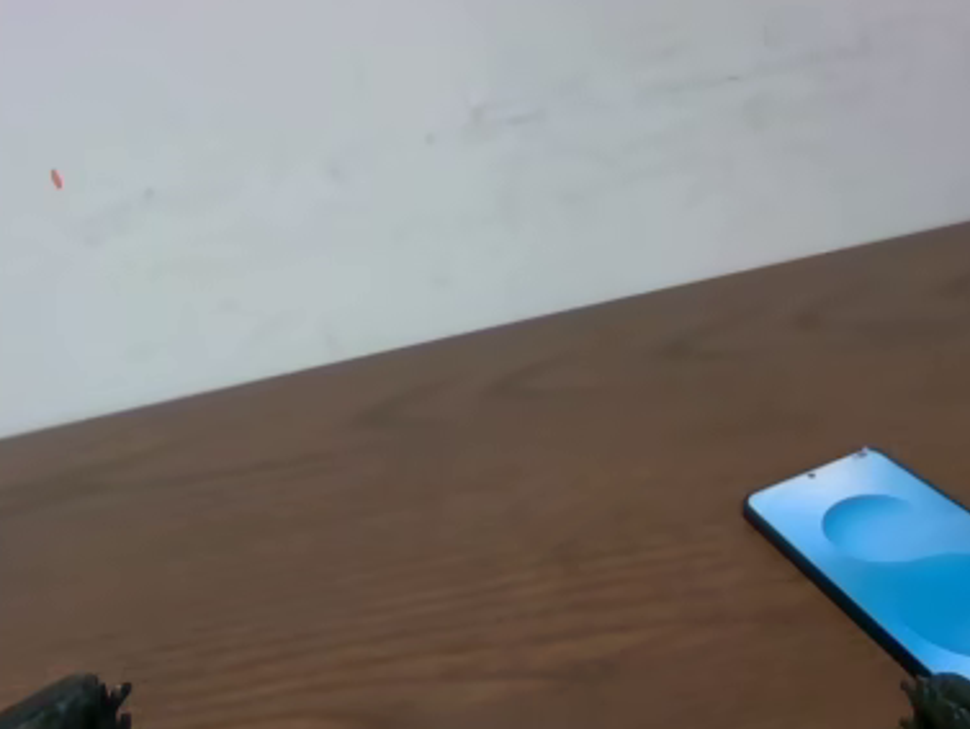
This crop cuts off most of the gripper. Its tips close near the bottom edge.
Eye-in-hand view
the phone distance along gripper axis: 17.8 cm
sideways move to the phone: right by 17.2 cm
